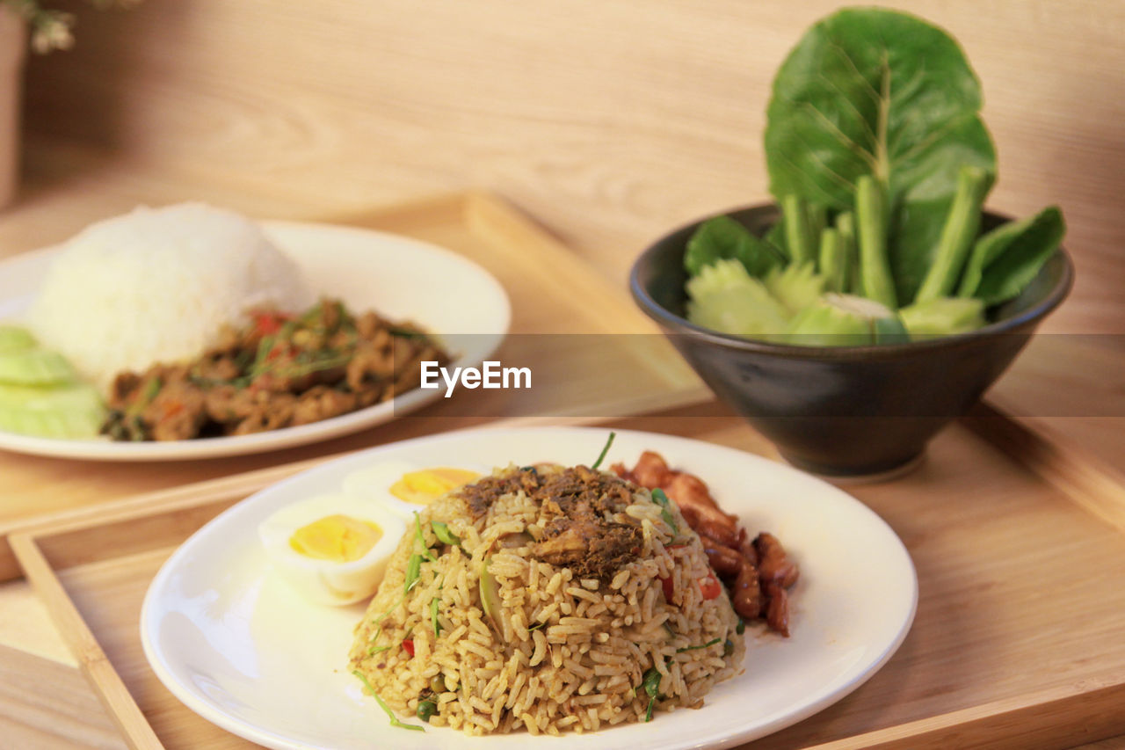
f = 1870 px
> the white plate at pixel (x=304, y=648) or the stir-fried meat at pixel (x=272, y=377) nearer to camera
the white plate
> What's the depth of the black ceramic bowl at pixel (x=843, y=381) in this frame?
67 cm
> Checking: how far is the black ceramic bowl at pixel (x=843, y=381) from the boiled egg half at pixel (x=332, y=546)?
19 cm
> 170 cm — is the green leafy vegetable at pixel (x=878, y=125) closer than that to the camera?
yes
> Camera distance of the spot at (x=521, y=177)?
111 cm
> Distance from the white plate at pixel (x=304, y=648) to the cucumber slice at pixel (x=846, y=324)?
23 cm
